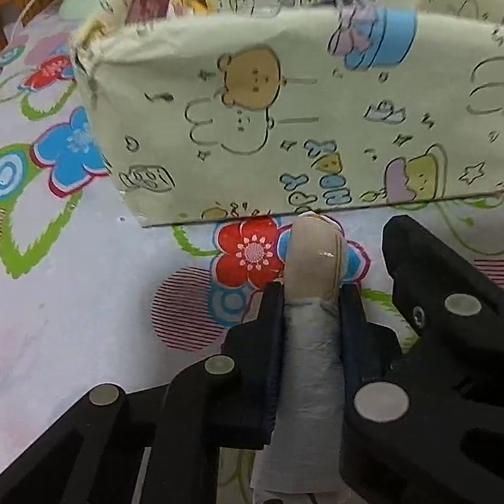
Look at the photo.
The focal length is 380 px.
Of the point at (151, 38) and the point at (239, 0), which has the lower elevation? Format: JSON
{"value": "point at (239, 0)"}
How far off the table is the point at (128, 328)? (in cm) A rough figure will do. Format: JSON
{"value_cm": 0}
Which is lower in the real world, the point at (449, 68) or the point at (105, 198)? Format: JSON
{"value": "point at (105, 198)"}
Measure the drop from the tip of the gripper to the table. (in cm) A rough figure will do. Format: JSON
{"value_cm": 2}
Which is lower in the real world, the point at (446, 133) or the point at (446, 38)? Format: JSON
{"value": "point at (446, 133)"}
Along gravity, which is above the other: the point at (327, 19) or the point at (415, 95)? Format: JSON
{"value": "point at (327, 19)"}
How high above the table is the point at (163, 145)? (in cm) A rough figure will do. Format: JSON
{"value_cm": 6}
